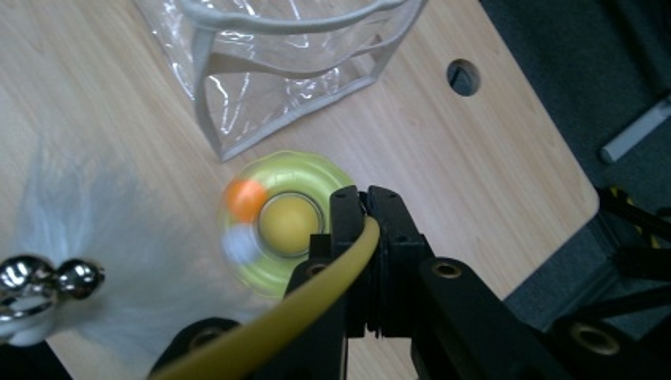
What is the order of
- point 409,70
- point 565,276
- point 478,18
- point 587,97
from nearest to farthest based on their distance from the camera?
point 409,70, point 478,18, point 565,276, point 587,97

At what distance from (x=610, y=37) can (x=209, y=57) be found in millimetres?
1748

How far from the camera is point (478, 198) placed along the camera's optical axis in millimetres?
417

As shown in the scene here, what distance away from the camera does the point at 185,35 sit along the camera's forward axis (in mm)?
352

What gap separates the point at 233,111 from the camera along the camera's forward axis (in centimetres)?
35.7

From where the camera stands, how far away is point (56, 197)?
311 mm

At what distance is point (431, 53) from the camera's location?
1.386ft

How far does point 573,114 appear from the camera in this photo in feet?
4.198

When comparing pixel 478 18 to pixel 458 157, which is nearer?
pixel 458 157

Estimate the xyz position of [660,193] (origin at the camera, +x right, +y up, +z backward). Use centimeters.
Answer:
(128.0, -1.1, -133.8)

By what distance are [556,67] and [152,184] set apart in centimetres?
146.3

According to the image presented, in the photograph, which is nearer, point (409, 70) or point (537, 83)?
point (409, 70)

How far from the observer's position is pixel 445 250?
400 millimetres

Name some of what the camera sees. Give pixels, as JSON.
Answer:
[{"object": "yellow cord", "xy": [317, 292]}]

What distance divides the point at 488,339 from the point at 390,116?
1.200ft

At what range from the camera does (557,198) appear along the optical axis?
0.446m

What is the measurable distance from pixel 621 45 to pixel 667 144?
0.440 meters

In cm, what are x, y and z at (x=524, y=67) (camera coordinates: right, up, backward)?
(69.8, 45.3, -124.9)
